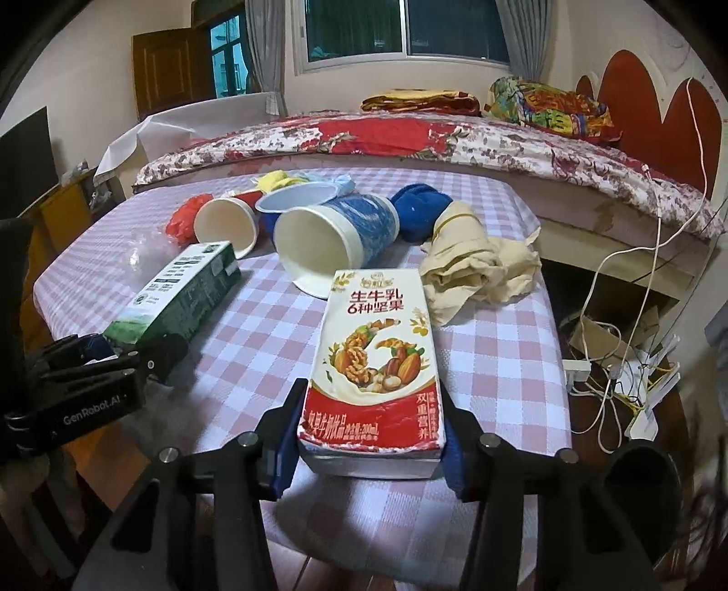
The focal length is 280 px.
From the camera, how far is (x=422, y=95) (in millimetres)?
874

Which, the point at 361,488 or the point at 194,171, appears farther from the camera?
the point at 194,171

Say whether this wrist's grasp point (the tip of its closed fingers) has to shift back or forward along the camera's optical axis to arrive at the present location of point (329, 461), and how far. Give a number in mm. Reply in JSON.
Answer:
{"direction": "back", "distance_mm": 38}

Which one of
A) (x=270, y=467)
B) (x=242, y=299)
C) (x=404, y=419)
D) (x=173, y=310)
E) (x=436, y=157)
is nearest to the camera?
(x=270, y=467)

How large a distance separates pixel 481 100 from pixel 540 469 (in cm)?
219.1

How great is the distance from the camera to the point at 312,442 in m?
0.086

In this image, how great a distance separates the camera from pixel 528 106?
84.6 centimetres

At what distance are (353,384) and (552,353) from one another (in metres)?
0.131

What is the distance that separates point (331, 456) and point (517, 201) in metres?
0.522

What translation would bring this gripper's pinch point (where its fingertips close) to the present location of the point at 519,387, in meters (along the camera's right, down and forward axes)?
(0.084, 0.004, 0.006)

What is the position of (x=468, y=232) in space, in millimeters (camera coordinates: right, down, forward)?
(71, -56, 180)

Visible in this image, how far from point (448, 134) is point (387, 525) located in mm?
582

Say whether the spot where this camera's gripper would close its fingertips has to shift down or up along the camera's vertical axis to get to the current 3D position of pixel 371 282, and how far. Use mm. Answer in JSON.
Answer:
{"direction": "up", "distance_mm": 54}

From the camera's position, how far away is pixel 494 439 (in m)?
0.073

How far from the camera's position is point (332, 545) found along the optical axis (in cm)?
8.8

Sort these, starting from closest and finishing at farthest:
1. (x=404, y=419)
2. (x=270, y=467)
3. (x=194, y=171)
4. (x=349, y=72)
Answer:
1. (x=270, y=467)
2. (x=404, y=419)
3. (x=194, y=171)
4. (x=349, y=72)

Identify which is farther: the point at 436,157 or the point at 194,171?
the point at 194,171

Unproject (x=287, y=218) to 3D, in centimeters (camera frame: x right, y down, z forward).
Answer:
(-5.1, -6.0, 16.7)

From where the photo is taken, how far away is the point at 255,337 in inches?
7.20

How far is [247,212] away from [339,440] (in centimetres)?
23.0

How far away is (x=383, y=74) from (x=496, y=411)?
7.356ft

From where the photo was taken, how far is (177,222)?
283 millimetres

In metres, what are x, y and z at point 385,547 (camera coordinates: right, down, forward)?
(0.008, 0.097, 0.086)

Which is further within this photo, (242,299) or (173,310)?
(242,299)

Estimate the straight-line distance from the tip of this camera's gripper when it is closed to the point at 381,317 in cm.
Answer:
3.5

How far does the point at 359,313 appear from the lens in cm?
13.7

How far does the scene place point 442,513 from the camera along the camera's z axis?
0.307ft
